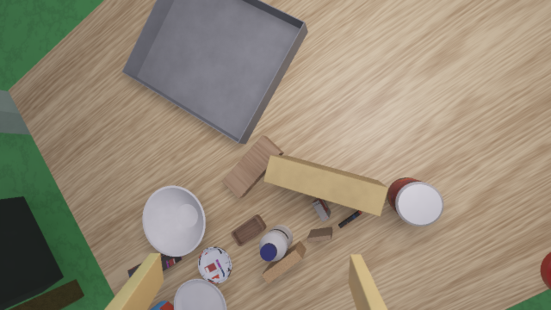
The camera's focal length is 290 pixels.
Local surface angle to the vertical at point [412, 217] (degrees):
88
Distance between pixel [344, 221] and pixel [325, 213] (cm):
7
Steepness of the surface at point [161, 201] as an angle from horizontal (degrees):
53
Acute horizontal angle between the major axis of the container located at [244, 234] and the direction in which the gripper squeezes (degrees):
36
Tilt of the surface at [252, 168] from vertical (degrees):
90
